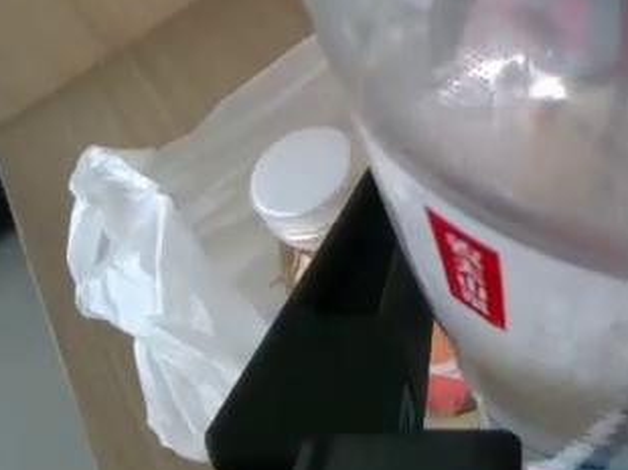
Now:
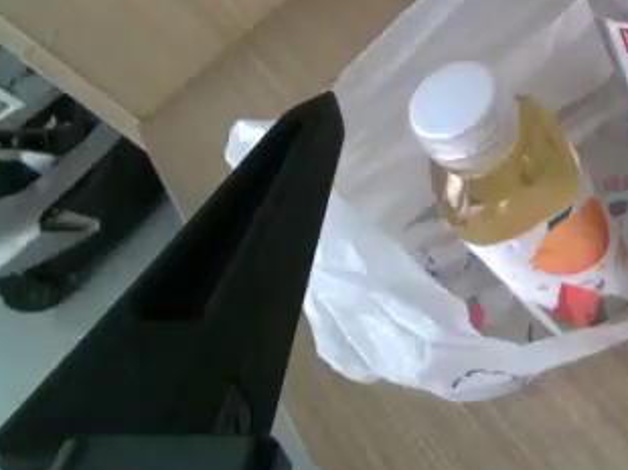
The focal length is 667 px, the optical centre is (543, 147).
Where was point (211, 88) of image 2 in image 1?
[83, 99]
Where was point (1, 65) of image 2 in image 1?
out of view
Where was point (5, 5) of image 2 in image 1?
out of view
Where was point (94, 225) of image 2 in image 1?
out of view
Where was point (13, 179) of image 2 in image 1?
out of view
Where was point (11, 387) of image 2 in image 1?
out of view
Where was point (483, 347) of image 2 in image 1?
hidden
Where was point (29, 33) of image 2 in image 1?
out of view
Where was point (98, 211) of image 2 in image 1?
out of view
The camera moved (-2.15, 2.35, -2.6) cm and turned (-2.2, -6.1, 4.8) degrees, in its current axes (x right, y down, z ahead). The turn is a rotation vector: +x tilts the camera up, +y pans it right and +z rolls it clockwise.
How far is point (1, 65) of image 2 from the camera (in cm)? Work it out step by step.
In image 1: out of view, so can't triangulate
Estimated depth ≈ 241.1 cm
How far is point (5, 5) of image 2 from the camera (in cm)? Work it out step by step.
In image 1: out of view, so can't triangulate
Estimated depth ≈ 55.8 cm
